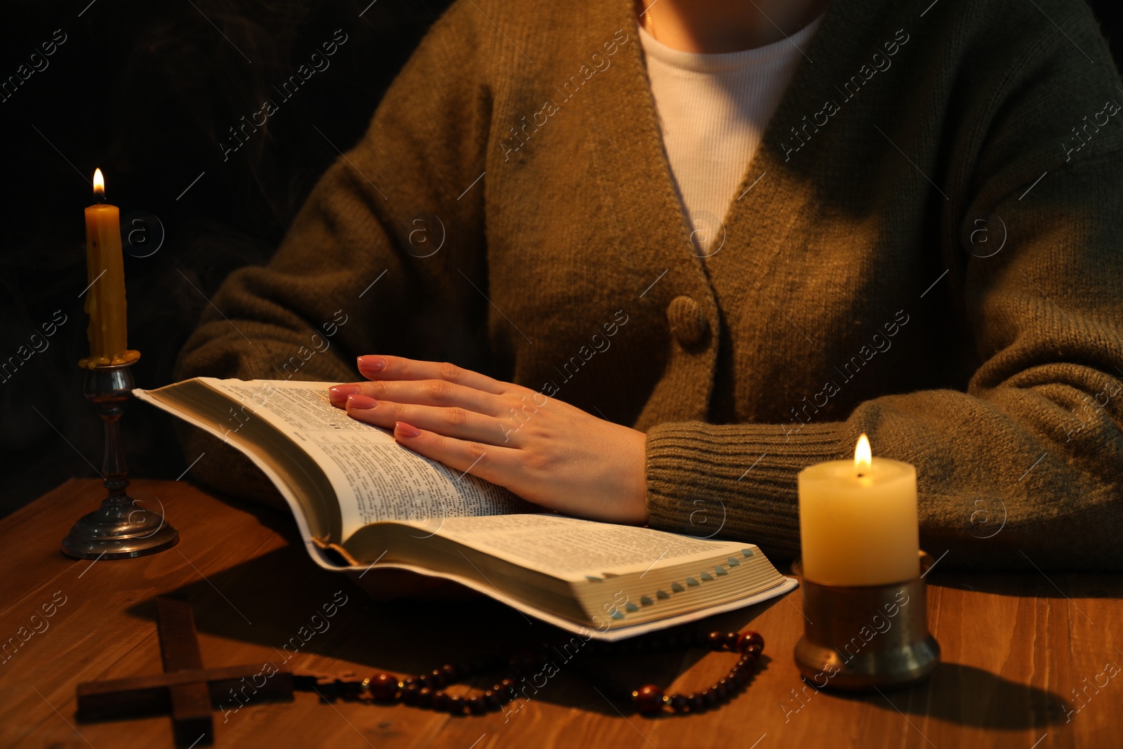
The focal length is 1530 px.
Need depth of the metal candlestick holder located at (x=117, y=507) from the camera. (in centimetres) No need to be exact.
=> It's roughly 85 cm from the lens.
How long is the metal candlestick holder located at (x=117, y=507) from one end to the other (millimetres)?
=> Approximately 105 mm.
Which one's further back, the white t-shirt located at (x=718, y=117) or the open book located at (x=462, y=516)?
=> Probably the white t-shirt.
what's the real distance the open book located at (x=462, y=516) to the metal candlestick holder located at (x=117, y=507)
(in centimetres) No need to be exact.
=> Just about 22 cm.
